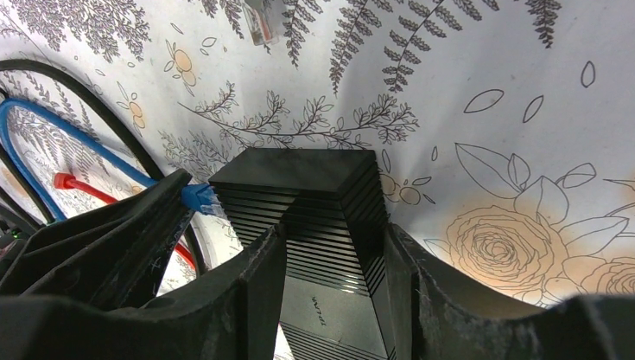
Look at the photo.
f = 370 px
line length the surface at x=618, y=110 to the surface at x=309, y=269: 117 mm
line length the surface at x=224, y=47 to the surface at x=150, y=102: 71 mm
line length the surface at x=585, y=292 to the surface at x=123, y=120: 242 mm
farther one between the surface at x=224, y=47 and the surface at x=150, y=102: the surface at x=150, y=102
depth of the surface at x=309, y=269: 156 mm
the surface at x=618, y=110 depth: 90 mm
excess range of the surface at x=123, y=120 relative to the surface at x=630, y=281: 115 mm
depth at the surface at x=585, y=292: 121 mm
